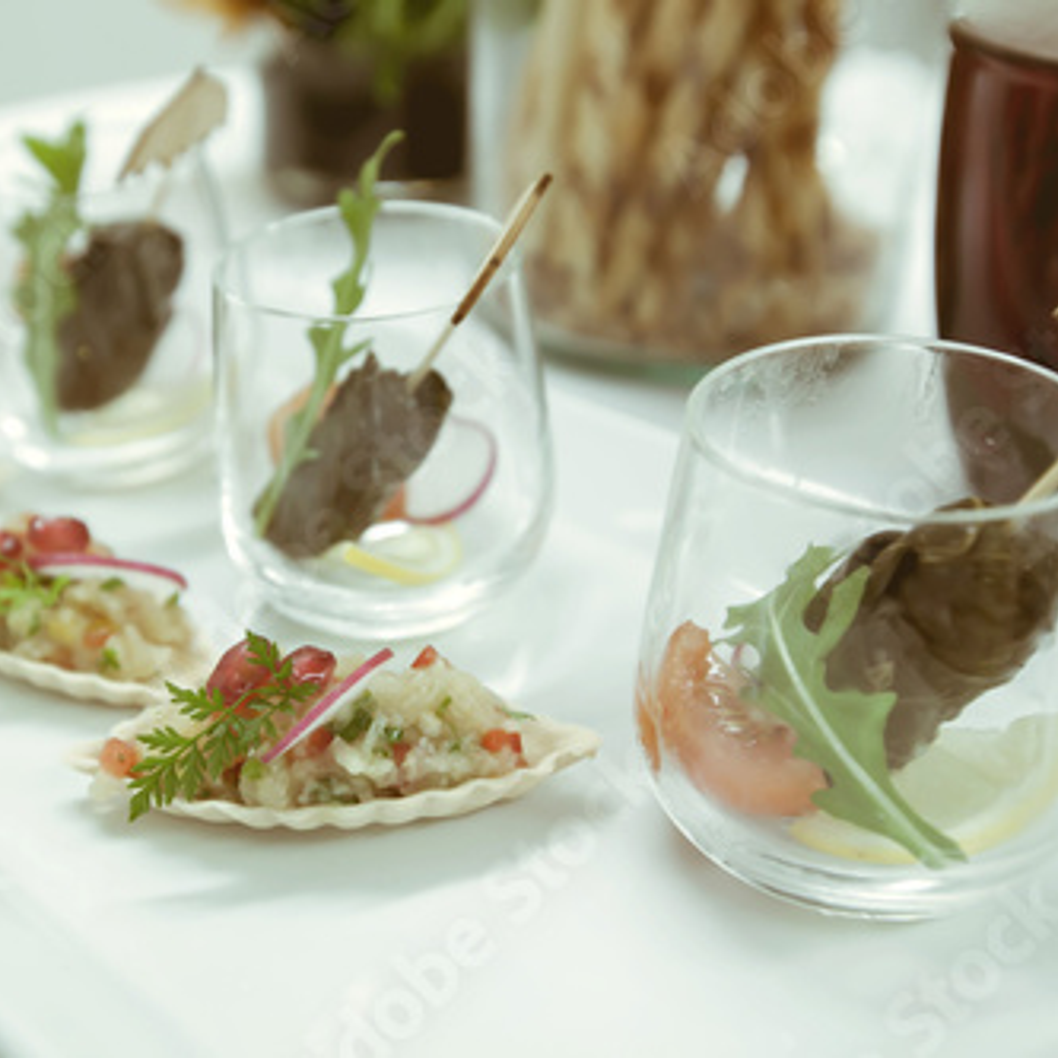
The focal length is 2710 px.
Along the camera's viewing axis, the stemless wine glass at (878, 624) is 37.7 cm out.
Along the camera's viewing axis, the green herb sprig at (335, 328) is 45.5 cm out.
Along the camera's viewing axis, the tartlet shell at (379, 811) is 41.7 cm out.
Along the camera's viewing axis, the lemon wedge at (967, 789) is 38.9 cm out.
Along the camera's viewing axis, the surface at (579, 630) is 48.2 cm out.
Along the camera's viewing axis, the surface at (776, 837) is 39.4 cm out.
